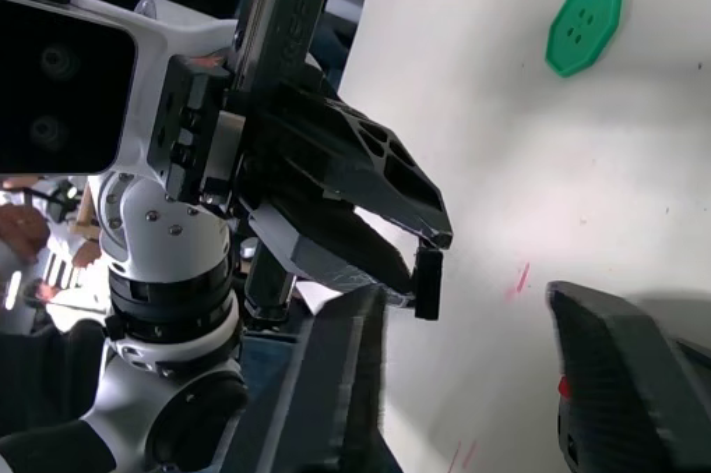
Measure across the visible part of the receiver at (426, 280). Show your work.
True span ≈ 1.4 cm
Edges: (424, 318), (429, 249)
Span in pixels = √((429 − 424)² + (318 − 249)²) = 69 px
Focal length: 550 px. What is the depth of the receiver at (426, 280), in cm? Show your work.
Distance from the camera = focal length × true span / span in pixels = 550 × 1.4 / 69 = 11.2 cm
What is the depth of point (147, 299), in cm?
26.0
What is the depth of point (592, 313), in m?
0.080
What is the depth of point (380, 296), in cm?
9.2
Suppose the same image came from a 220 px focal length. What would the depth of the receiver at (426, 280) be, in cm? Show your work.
Distance from the camera = focal length × true span / span in pixels = 220 × 1.4 / 69 = 4.5 cm
